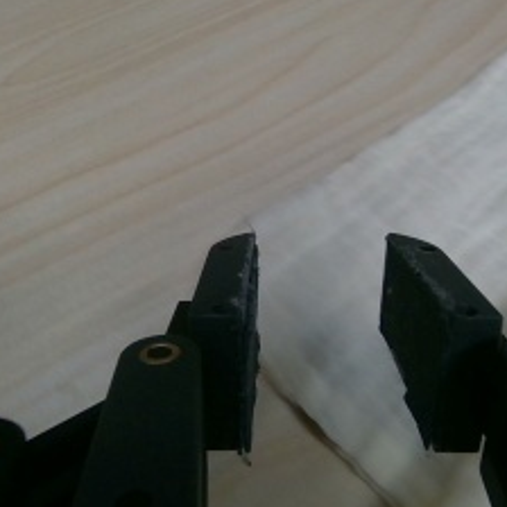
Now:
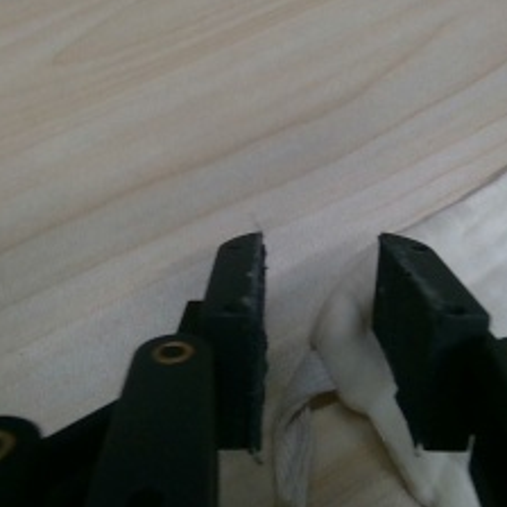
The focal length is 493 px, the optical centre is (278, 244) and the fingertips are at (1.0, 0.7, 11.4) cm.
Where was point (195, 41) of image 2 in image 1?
[120, 64]
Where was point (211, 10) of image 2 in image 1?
[133, 39]
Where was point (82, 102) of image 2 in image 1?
[27, 114]
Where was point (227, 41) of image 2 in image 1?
[145, 63]
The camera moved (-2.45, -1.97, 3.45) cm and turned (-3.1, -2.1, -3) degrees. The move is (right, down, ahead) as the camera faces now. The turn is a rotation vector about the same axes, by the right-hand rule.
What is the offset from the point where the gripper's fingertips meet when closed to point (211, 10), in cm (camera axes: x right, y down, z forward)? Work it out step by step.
In image 1: (133, 39)
Lens distortion: small
Without the rotation = (133, 39) rotated by (3.1, 2.1, 3) degrees = (161, 2)
Shift in x = 161 - 211 = -50 px
Pixels from centre = 161 - 278 = -117 px
Depth = (focal length * move right - pixels from centre * move ahead) / shift = (493 * (-2.45) - (-117) * 3.45) / (-50) = (-1207.85 - (-403.65)) / (-50) = -804.2 / (-50) = 16.1 cm
Right of the camera = (x - centre x) * depth / focal length = (211 - 278) * 16.1 / 493 = -2.2 cm
Down from the camera = (y - centre y) * depth / focal length = (10 - 244) * 16.1 / 493 = -7.6 cm
Offset = (right, down, depth) - fingertips = (-2.2, -7.6, 16.1) - (1.0, 0.7, 11.4) = (-3.2, -8.3, 4.7) cm
Between the fingers? no
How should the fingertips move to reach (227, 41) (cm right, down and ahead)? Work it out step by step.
In image 1: (145, 63)
Lens distortion: small
Without the rotation = (145, 63) rotated by (3.1, 2.1, 3) degrees = (172, 27)
Shift in x = 172 - 227 = -55 px
Pixels from centre = 172 - 278 = -106 px
Depth = (focal length * move right - pixels from centre * move ahead) / shift = (493 * (-2.45) - (-106) * 3.45) / (-55) = (-1207.85 - (-365.7)) / (-55) = -842.15 / (-55) = 15.3 cm
Right of the camera = (x - centre x) * depth / focal length = (227 - 278) * 15.3 / 493 = -1.6 cm
Down from the camera = (y - centre y) * depth / focal length = (41 - 244) * 15.3 / 493 = -6.3 cm
Offset = (right, down, depth) - fingertips = (-1.6, -6.3, 15.3) - (1.0, 0.7, 11.4) = (-2.6, -7.0, 3.9) cm
Between the fingers? no
